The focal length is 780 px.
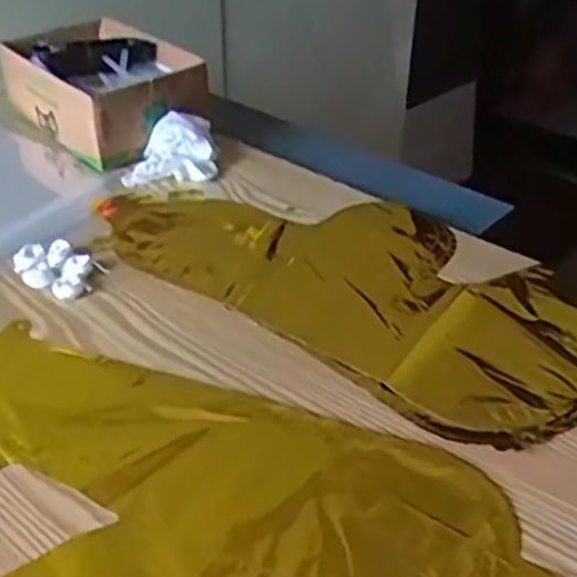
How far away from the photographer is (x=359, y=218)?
606mm

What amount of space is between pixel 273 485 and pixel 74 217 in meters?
0.335

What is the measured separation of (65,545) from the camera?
378 mm

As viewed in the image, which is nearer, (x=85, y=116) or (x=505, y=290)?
(x=505, y=290)

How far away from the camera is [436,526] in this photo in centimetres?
38.3

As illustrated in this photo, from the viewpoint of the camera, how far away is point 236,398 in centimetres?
46.2

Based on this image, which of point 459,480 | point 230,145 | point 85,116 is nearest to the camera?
point 459,480

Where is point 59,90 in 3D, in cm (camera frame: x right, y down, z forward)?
(-20.7, -17.9, 70.6)

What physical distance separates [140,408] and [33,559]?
0.357 ft

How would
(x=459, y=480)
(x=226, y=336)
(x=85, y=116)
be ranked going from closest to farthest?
(x=459, y=480), (x=226, y=336), (x=85, y=116)

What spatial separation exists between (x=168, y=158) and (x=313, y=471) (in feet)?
1.223

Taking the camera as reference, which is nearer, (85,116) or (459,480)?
(459,480)

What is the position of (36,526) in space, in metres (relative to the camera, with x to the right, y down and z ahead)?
(-0.127, 0.120, 0.386)

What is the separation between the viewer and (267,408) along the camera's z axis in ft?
1.493

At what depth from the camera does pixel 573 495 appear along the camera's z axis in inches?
15.78

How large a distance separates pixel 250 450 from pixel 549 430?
0.170m

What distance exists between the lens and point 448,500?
397 mm

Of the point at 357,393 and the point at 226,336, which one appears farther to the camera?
the point at 226,336

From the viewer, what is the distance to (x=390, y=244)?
1.916ft

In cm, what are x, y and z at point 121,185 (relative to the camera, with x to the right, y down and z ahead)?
(-14.7, -9.1, 68.8)

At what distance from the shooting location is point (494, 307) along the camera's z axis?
0.528 metres

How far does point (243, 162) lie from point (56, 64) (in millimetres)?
205

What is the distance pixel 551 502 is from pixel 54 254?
0.382 meters
